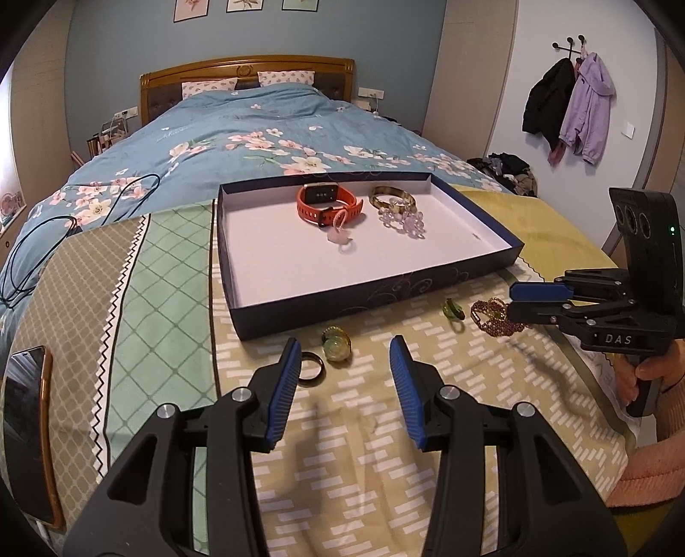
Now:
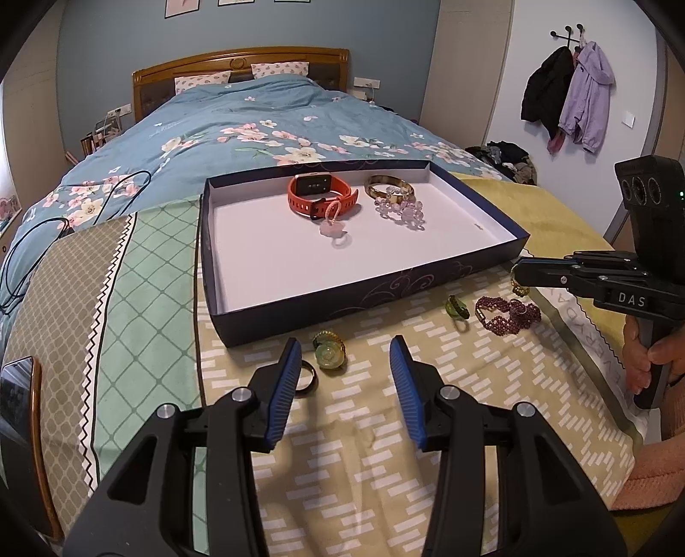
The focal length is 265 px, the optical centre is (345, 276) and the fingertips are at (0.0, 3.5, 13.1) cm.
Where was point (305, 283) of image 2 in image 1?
[313, 283]
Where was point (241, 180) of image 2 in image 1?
[252, 187]
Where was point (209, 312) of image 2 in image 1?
[227, 305]
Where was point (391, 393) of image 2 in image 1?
[391, 384]
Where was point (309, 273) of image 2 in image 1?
[317, 275]
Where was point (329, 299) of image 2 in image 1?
[336, 298]
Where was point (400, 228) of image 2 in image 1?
[402, 236]
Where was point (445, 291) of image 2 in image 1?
[443, 294]
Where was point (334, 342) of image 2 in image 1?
[341, 336]
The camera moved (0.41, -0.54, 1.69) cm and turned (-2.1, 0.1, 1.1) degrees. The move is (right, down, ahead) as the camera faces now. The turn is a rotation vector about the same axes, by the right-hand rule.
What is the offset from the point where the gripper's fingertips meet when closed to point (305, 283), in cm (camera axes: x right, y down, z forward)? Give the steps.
Same point in image 1: (313, 283)
Lens distortion: small
Without the rotation = (313, 283) rotated by (2.1, -0.1, -1.1) degrees = (313, 274)
Shift in y = 274 - 283 = -9 px, too small to triangulate
Depth by eye ≈ 19.0 cm
Right of the camera = (x - centre x) · depth / focal length = (305 - 345) · 19.0 / 265 = -2.9 cm
Down from the camera = (y - centre y) · depth / focal length = (283 - 276) · 19.0 / 265 = 0.5 cm
Offset = (right, down, depth) - fingertips = (-2.9, 0.5, 19.0) - (0.0, 3.5, 13.1) = (-2.9, -3.0, 5.9) cm
Would closing now pinch that exact spot? no
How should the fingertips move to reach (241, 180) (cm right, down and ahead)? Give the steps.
Same point in image 1: (252, 187)
Lens distortion: too large to triangulate
Depth by eye ≈ 25.7 cm
Right of the camera ≈ -11.2 cm
Down from the camera ≈ -10.4 cm
Offset = (right, down, depth) - fingertips = (-11.2, -10.4, 25.7) - (0.0, 3.5, 13.1) = (-11.2, -13.9, 12.6) cm
Would closing now pinch that exact spot? no
